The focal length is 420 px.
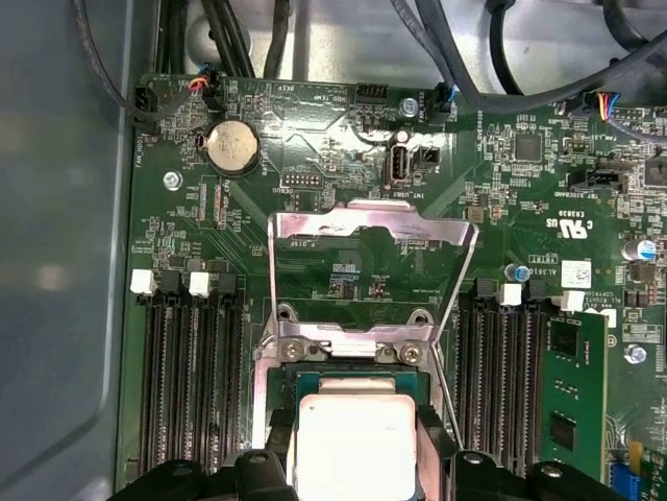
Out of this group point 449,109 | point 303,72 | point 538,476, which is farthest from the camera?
point 303,72

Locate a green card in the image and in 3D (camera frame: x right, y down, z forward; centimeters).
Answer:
[570, 398], at (8.8, 5.3, 15.1)

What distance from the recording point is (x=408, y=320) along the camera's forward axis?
16.7 centimetres

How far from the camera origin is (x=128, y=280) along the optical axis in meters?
0.162

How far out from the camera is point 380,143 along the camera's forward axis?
170mm

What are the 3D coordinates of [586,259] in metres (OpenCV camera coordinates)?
(0.108, 0.002, 0.174)

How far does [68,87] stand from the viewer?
0.404 ft

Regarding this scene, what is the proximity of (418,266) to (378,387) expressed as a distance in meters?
0.051

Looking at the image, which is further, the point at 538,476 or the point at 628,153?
the point at 628,153

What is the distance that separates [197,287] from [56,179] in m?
0.055

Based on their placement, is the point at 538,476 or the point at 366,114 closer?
the point at 538,476

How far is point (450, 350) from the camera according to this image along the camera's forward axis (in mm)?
167

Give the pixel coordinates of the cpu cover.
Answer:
(365, 221)

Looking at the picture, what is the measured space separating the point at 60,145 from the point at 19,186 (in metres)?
0.023

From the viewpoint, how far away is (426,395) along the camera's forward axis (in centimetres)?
16.5

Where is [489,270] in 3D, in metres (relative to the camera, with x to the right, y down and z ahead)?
(0.065, 0.007, 0.171)

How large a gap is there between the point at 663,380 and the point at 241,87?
0.215m

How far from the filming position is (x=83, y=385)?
14.0 cm

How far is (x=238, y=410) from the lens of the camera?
162mm
